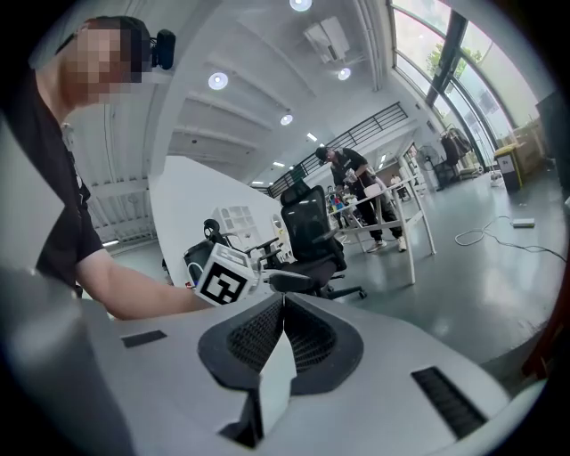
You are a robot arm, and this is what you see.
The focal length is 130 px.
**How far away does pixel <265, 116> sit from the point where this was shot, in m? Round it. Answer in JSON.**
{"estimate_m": 5.15}

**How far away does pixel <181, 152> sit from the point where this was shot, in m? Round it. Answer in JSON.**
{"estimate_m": 4.67}

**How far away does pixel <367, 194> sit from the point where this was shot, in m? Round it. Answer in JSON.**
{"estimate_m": 1.01}

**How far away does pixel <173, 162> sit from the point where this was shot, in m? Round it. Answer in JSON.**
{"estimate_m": 2.44}

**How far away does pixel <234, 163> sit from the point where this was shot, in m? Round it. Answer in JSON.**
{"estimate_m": 7.15}

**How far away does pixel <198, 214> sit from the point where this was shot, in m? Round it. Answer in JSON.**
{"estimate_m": 2.52}

